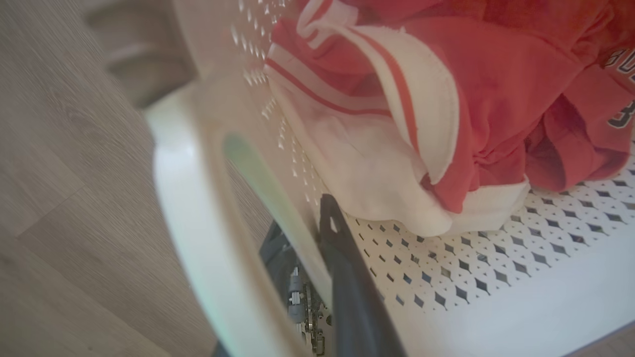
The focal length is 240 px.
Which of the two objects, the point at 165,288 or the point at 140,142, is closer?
the point at 140,142

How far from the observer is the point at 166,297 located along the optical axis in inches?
18.39

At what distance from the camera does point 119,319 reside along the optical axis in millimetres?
476

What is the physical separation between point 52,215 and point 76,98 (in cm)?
21.4

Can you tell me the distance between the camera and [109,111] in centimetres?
34.4

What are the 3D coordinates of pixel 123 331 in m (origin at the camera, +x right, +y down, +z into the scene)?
(-0.404, 0.340, 0.489)

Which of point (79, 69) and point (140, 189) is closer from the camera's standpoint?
point (79, 69)

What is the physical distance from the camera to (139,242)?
1.376ft

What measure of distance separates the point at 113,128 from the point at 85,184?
111 mm

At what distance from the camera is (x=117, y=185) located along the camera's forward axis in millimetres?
383

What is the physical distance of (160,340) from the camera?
508mm

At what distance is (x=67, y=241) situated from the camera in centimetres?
40.7

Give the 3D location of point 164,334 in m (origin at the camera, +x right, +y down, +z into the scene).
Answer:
(-0.320, 0.350, 0.502)

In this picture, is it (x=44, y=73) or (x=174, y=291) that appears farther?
(x=174, y=291)

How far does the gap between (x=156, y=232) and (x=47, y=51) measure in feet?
1.001

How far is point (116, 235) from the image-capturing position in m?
0.411

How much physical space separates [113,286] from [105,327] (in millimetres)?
120
